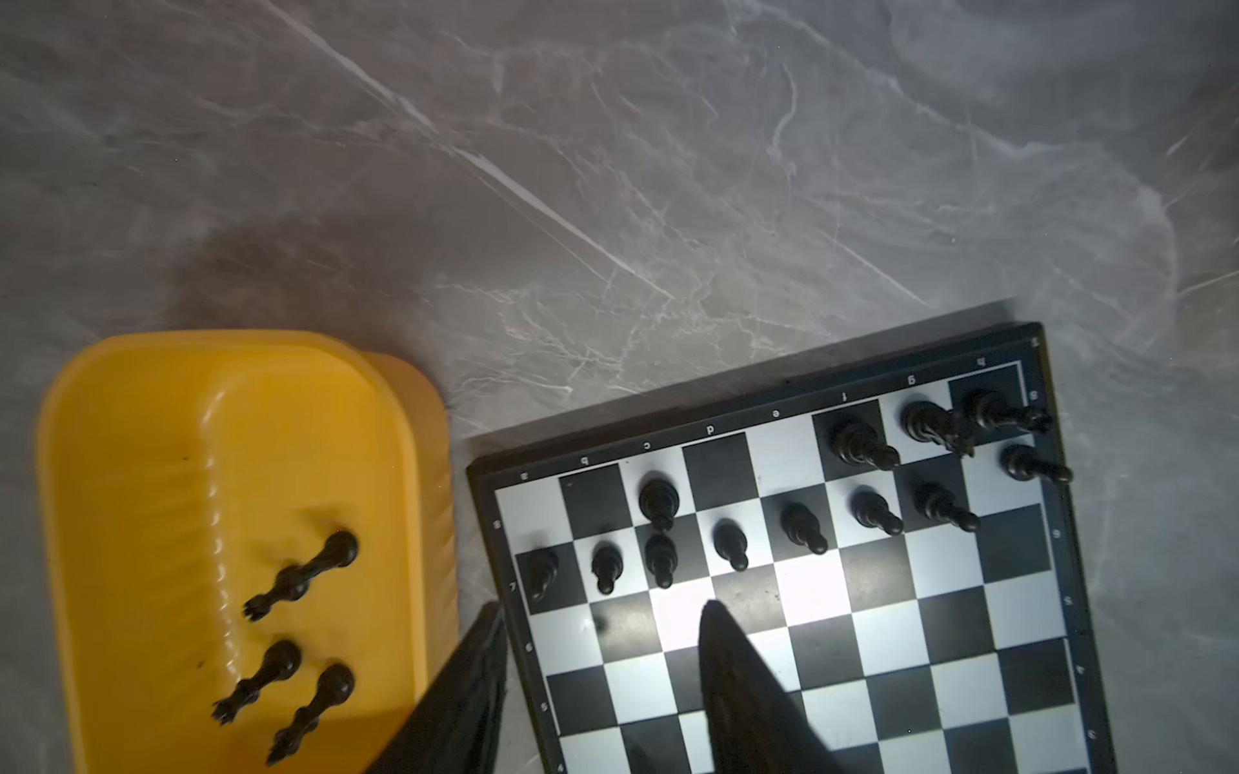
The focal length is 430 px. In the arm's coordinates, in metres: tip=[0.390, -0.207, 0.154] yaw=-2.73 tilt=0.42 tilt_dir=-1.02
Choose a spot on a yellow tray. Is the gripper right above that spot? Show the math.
Yellow tray: at (221, 444)
Spot straight below the gripper: (615, 476)
Offset right in the picture ≈ -0.219 m
Offset up in the picture ≈ 0.011 m
Picture right, in the arm's axes = (cos(yaw), sin(yaw)) = (cos(-2.73), sin(-2.73)) = (-0.916, -0.400)
Picture up, in the arm's axes = (-sin(yaw), cos(yaw)) = (0.400, -0.916)
Move = offset right * picture right + offset up * picture up = -0.219 * (-0.916, -0.400) + 0.011 * (0.400, -0.916) = (0.205, 0.078) m
Goal = tip + move = (0.390, -0.207) + (0.205, 0.078) = (0.595, -0.129) m
Distance to move = sqrt(0.205^2 + 0.078^2) = 0.219 m
Lined up (within 0.02 m)? 0.219 >= 0.02, so no
